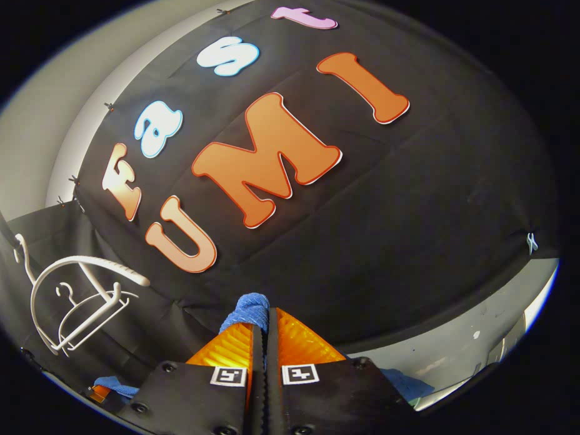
Distance from camera to the surface at (395,105): does it exceed 36cm? Yes or no?
Yes
What's the z-distance of the surface at (113,258) from the camera? Tell me briefly.
Depth: 74.9cm.
Can you tell me which is farther away, the surface at (173,100) or the surface at (232,363)? Answer in a sentence.
The surface at (173,100) sits farther back.
Who is nearer to the camera, the surface at (357,254) or the surface at (249,337)? Answer in a sentence.
The surface at (249,337) is in front.
